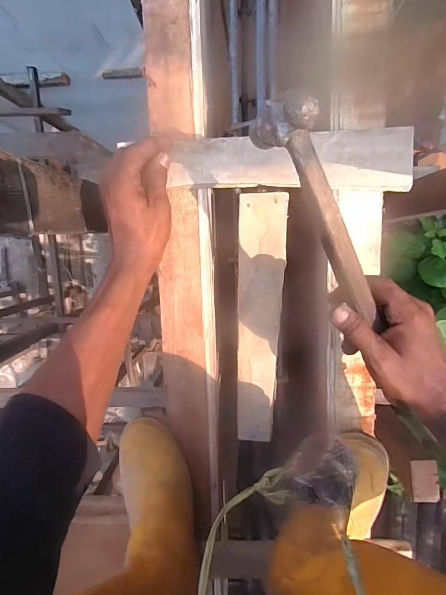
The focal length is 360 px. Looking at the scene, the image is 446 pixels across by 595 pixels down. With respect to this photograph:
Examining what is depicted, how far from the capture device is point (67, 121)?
2.06 m

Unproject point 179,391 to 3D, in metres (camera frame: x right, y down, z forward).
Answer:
(-0.058, 0.125, 0.485)

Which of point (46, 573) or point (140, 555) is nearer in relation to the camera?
point (46, 573)

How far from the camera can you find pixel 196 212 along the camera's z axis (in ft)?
1.51

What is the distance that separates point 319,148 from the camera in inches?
16.62

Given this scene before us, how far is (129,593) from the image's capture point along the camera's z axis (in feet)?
1.19

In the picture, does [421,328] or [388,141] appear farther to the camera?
[388,141]

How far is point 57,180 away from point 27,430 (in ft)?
0.84

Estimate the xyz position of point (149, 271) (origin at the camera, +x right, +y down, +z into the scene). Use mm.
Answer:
(-77, -27, 376)

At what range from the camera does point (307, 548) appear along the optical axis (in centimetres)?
40.0

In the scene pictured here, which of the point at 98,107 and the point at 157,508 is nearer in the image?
the point at 157,508

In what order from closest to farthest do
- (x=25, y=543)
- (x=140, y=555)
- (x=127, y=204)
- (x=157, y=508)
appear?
1. (x=25, y=543)
2. (x=127, y=204)
3. (x=140, y=555)
4. (x=157, y=508)

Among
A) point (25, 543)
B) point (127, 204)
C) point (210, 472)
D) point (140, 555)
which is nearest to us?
point (25, 543)

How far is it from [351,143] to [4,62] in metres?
1.94

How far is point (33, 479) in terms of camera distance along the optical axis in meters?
0.26

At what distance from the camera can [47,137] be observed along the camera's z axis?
5.919 feet

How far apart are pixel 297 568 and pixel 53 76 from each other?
2.19 meters

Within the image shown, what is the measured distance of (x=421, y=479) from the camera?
0.65m

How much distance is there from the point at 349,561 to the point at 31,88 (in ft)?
7.30

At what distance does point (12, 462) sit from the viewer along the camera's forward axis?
256 millimetres

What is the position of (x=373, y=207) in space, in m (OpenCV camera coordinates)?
(0.182, -0.109, 0.442)

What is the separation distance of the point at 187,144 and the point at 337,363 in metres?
0.33

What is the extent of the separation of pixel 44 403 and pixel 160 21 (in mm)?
434
